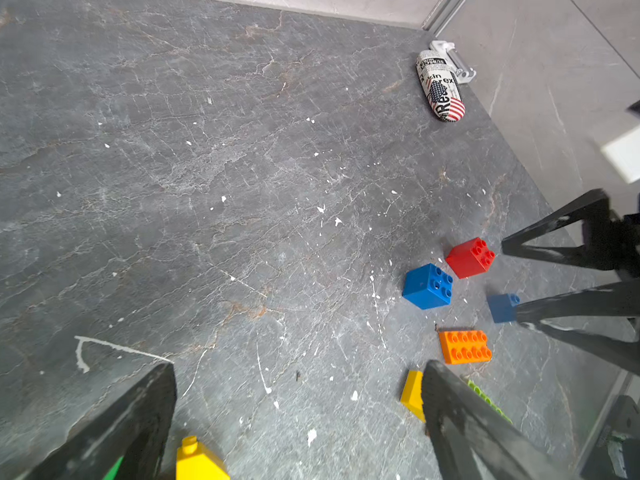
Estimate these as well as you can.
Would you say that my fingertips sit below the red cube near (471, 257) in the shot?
Yes
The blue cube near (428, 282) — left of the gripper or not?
No
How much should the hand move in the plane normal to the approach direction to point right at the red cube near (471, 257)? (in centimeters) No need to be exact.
Right 22 centimeters and down 9 centimeters
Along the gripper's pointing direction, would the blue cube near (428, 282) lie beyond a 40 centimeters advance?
No
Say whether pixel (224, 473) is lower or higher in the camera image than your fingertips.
Lower
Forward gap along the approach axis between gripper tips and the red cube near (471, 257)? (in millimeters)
~219 millimeters
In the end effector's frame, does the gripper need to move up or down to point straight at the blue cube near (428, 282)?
Down
